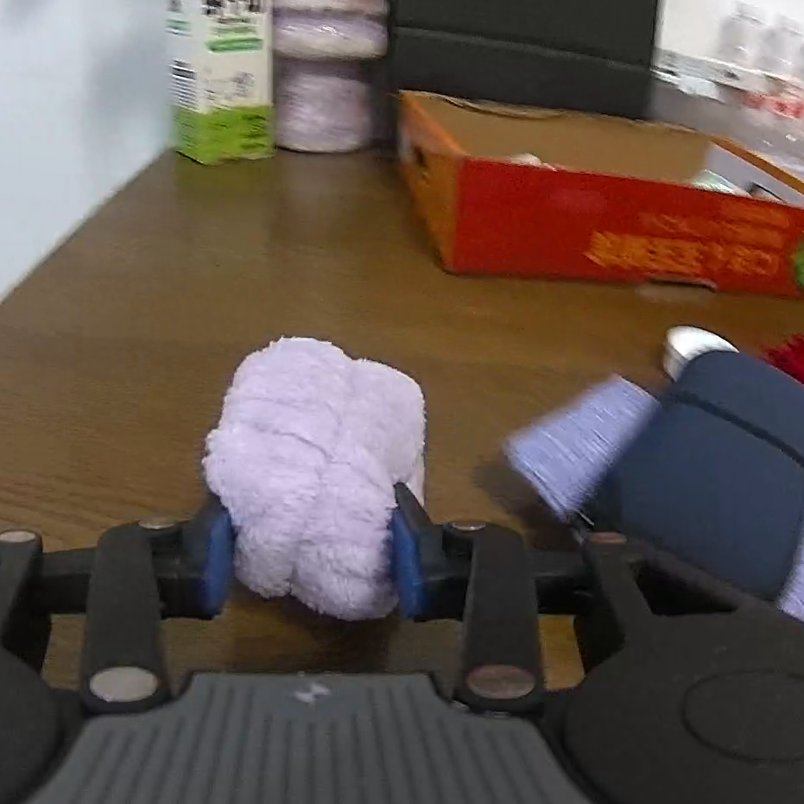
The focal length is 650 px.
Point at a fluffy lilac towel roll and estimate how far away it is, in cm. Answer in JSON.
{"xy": [319, 454], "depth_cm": 13.1}
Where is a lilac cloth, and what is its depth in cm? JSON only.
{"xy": [578, 446], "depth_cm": 19.6}
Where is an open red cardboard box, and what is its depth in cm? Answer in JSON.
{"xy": [621, 234], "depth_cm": 34.7}
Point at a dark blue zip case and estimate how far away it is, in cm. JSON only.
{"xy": [724, 463], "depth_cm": 16.6}
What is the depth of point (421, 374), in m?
0.277
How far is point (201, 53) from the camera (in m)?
0.497
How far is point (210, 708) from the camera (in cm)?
5.6
